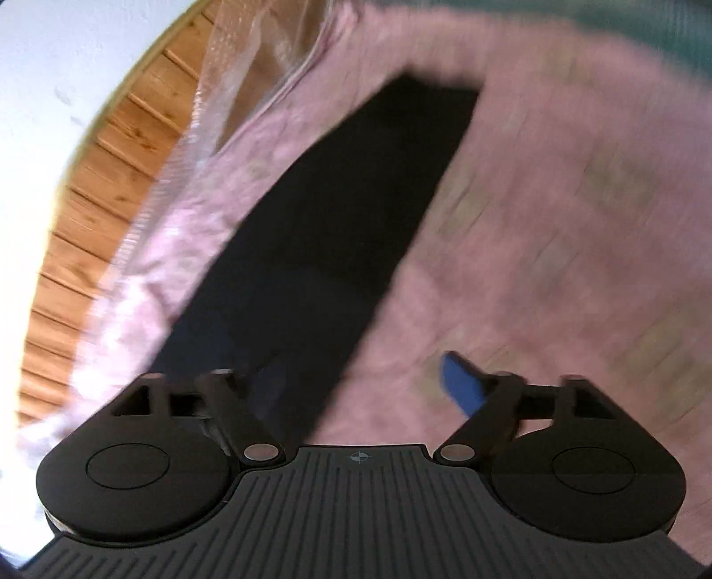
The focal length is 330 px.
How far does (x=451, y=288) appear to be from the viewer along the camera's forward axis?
9.38 inches

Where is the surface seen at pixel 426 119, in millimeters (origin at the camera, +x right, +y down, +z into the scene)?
(67, -184, 306)

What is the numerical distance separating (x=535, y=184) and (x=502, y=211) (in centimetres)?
3.8

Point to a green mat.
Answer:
(645,26)

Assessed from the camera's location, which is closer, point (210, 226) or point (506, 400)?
point (506, 400)

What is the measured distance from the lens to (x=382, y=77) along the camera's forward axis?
374 mm

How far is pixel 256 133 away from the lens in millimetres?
486

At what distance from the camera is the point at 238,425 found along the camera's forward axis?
2.69 inches

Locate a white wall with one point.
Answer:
[48, 58]

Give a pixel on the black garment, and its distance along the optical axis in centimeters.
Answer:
[337,232], 31.0 centimeters

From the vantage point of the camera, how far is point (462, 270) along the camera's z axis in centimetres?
23.8

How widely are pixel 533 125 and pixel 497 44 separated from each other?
0.536 ft

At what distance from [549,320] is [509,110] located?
206mm

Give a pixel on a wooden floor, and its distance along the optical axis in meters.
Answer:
(89,232), 0.429 meters

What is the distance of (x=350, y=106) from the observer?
381mm

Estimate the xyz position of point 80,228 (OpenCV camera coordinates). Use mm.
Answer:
(-493, -120, 414)

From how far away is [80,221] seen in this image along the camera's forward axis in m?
0.410

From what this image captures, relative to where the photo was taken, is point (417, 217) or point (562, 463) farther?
point (417, 217)

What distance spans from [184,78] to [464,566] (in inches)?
24.45

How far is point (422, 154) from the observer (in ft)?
0.959

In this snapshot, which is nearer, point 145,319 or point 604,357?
point 604,357
